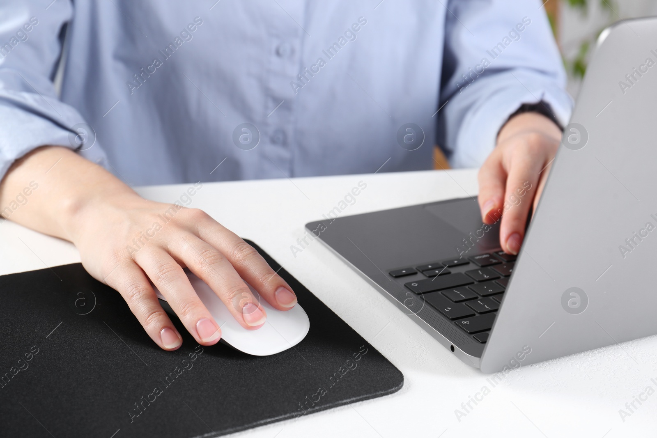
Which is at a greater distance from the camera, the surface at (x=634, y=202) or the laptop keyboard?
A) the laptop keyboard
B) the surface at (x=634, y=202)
A)
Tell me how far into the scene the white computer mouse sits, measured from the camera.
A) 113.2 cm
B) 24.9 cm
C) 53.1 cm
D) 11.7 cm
C)
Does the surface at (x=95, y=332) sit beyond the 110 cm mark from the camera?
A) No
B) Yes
A)
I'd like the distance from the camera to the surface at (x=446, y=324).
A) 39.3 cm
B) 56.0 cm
B)
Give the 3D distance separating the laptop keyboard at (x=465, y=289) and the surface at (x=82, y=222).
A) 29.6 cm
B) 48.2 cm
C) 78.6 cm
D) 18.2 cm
A)
